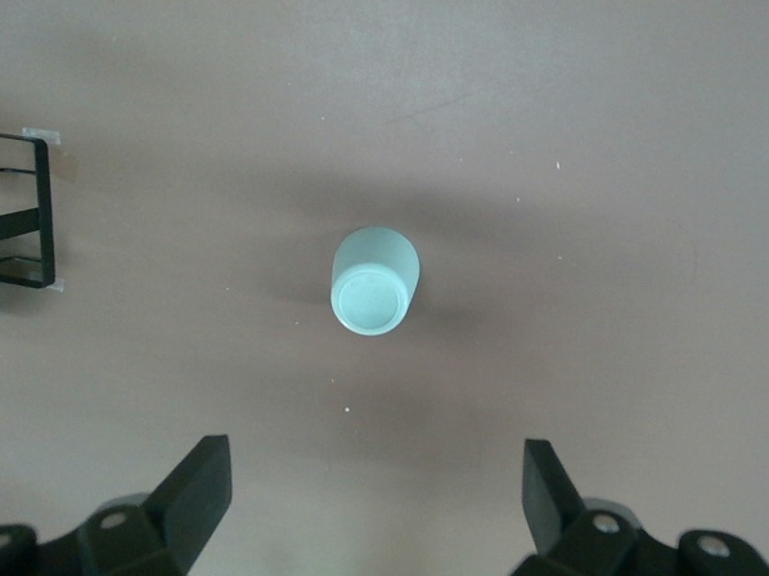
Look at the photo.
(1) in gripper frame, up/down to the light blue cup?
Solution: up by 3.4 centimetres
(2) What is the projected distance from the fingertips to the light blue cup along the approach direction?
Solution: 19.7 centimetres
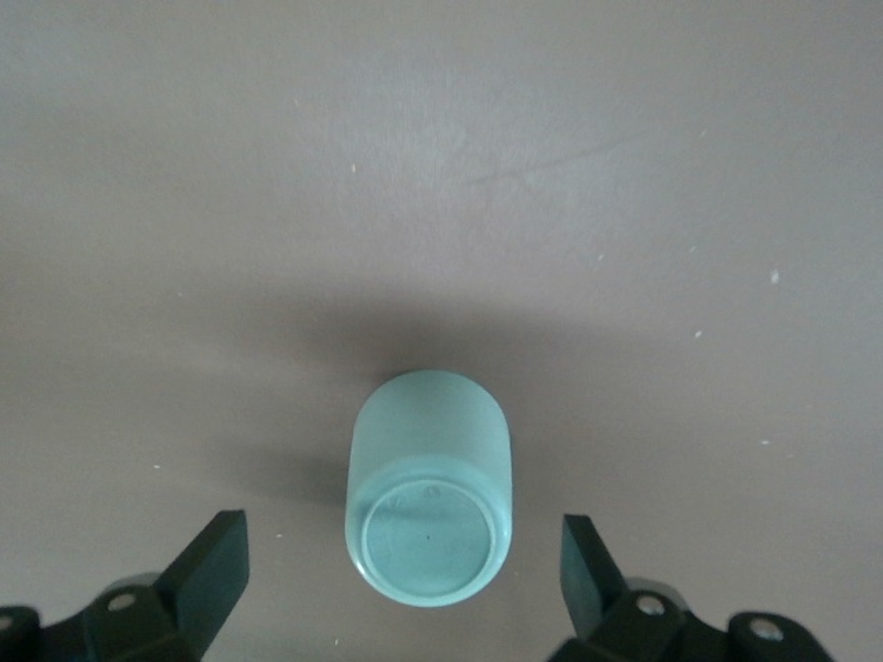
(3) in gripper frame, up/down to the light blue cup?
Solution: up by 1.7 centimetres
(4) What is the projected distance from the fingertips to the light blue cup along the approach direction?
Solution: 1.5 centimetres
